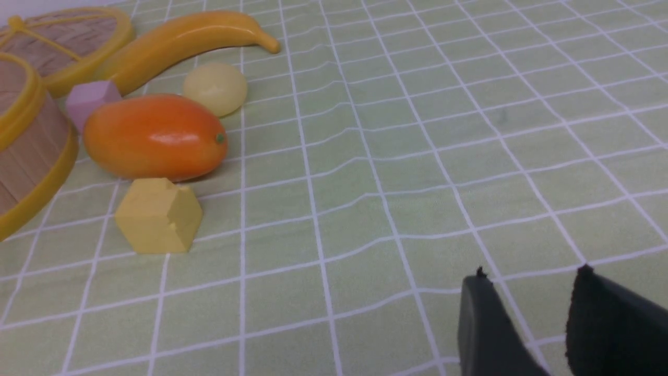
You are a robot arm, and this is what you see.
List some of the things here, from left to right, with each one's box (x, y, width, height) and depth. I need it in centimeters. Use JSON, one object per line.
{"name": "brown basket", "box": [0, 53, 78, 188], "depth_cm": 35.9}
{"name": "round wooden lid", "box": [0, 7, 134, 91], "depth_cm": 50.9}
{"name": "purple block", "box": [66, 81, 56, 53], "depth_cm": 40.4}
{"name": "orange papaya", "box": [82, 94, 146, 88], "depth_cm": 32.6}
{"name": "yellow banana", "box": [94, 10, 187, 86], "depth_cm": 48.8}
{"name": "yellow block", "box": [115, 178, 88, 76], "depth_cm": 28.6}
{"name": "pale yellow ball", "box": [183, 62, 64, 55], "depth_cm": 40.7}

